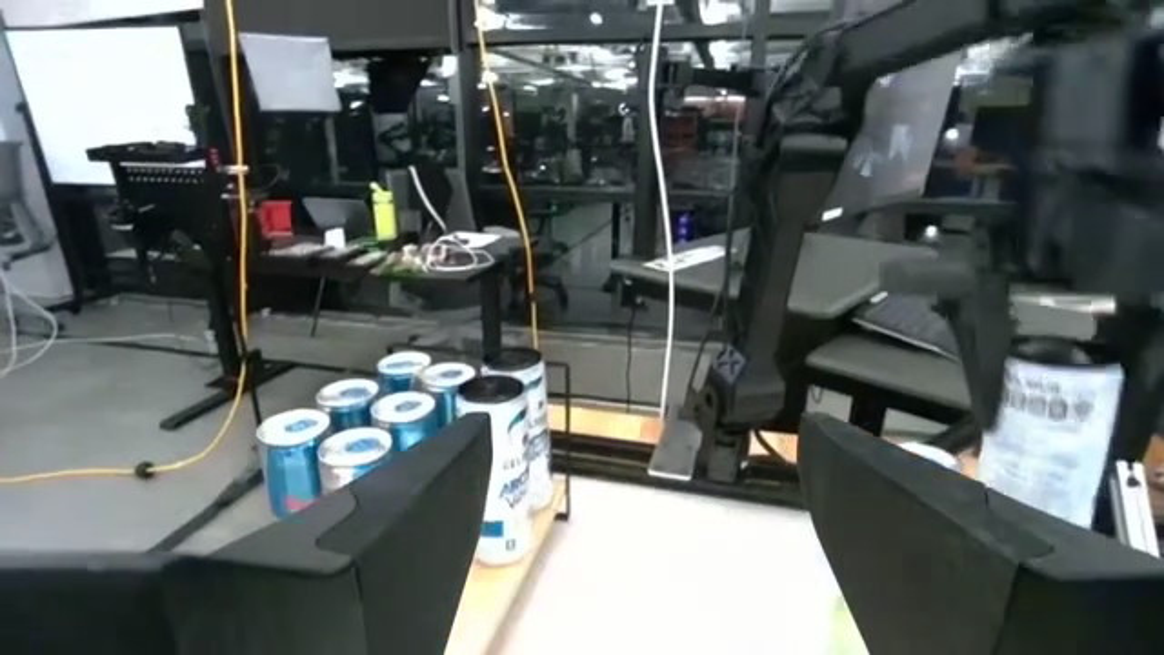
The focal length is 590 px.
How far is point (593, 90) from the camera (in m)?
3.421
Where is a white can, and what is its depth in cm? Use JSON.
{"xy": [519, 362], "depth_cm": 52.4}
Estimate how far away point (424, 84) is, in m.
3.441
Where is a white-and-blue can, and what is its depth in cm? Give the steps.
Location: (406, 410)
Opposite edges: (385, 429), (434, 400)
Size in pixels = sqrt((434 - 385)^2 + (429 - 400)^2) = 57 px
True size ≈ 4.6 cm
Distance from the camera = focal length * true size / size in pixels = 590 * 4.6 / 57 = 47.6 cm
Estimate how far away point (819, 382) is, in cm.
91.5
